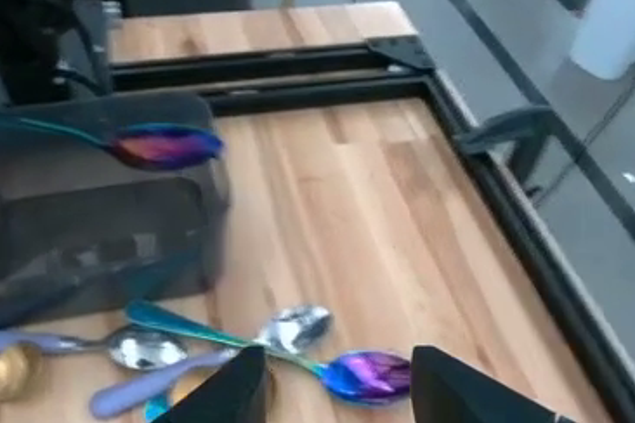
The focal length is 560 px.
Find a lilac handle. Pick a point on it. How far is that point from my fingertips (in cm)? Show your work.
Where the fingertips would meet: at (350, 365), depth ~ 10.9 cm
Lilac handle: at (115, 399), depth ~ 36.0 cm
Forward = object depth - fingertip depth = 36.0 - 10.9 = 25.1 cm
Right of the fingertips ~ -12.6 cm
Down from the fingertips ~ 6.5 cm
Distance = sqrt(forward**2 + right**2 + down**2) = sqrt(25.1**2 + (-12.6)**2 + 6.5**2) = 28.8 cm
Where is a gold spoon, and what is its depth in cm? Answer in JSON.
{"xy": [14, 368], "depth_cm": 35.6}
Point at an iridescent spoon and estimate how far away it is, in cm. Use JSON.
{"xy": [365, 377], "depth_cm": 36.8}
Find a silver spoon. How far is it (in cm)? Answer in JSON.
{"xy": [143, 347], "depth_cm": 38.1}
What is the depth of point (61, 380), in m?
0.371
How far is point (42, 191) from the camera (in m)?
0.449
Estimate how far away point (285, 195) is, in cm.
48.8
